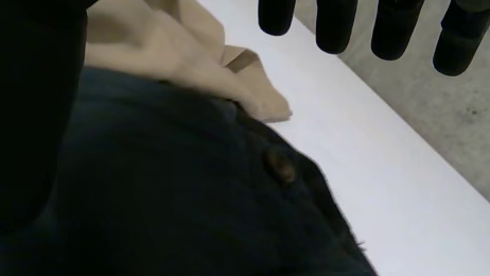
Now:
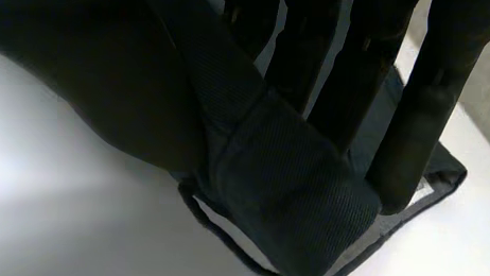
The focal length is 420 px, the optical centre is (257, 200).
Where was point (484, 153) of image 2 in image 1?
[417, 147]
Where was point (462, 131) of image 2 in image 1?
[394, 130]
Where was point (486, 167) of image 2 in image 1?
[421, 160]
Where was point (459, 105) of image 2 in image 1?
[388, 106]
